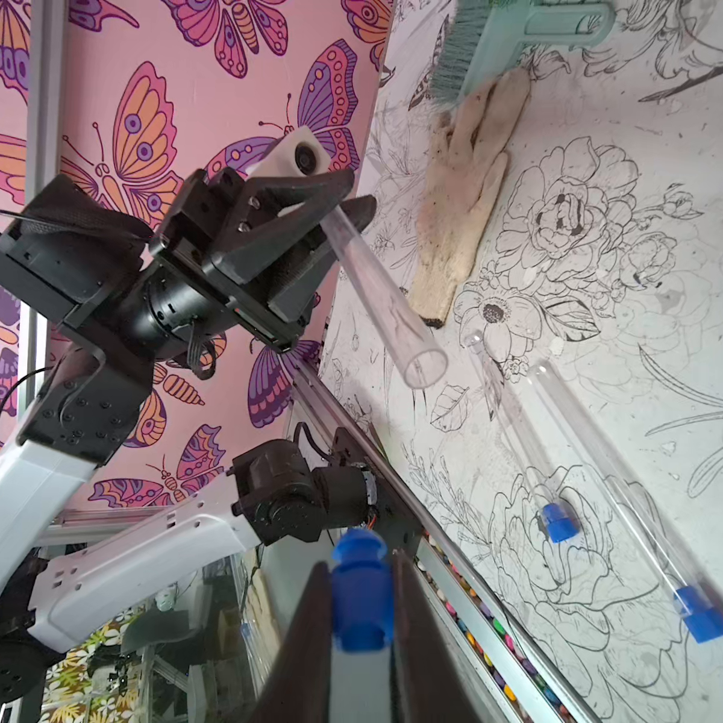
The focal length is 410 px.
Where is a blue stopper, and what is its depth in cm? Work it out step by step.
Location: (360, 588)
Edge pixels: (332, 591), (392, 589)
Size in the image = sqrt((392 - 332)^2 + (591 - 589)^2) = 60 px
Real size ≈ 1.2 cm
Depth = focal length * real size / size in the image = 410 * 1.2 / 60 = 8.2 cm
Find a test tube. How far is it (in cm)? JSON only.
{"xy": [605, 468], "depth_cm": 24.6}
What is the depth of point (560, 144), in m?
0.296
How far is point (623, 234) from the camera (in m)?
0.250
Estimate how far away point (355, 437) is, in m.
0.526
